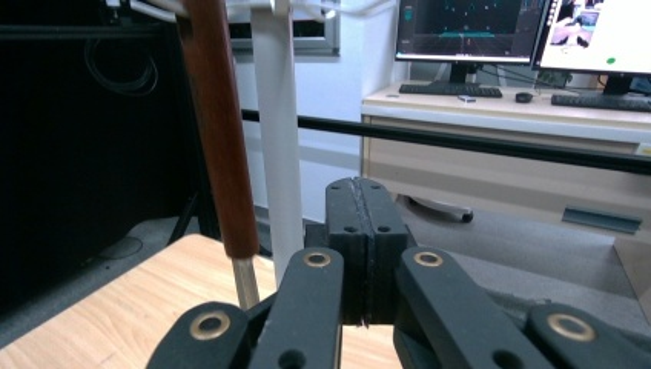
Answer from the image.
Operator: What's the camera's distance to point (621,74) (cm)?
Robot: 125.9
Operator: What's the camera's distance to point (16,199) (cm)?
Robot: 118.8
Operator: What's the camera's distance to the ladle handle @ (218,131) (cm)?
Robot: 13.6
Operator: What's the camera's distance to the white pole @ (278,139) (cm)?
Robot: 16.8
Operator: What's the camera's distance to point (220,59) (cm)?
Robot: 12.7
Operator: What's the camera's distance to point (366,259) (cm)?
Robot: 8.3
